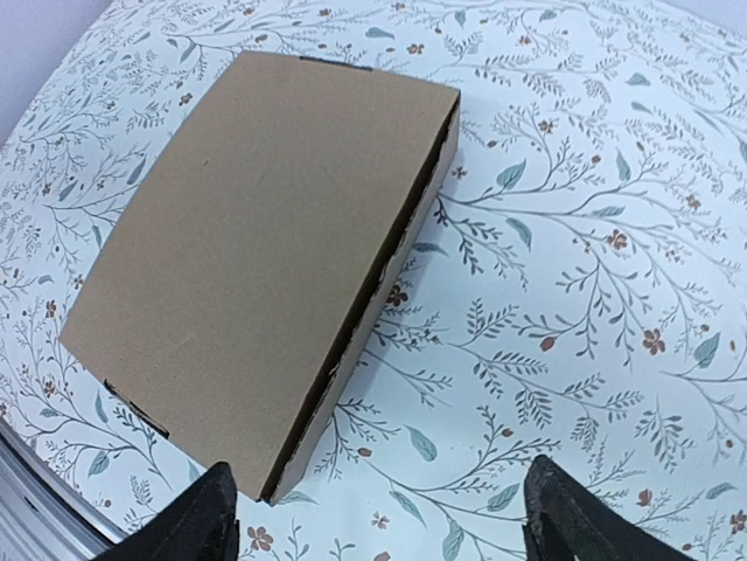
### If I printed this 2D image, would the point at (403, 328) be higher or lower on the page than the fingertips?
Higher.

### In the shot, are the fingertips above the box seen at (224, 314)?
No.

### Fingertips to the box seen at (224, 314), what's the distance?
Approximately 5.4 inches.

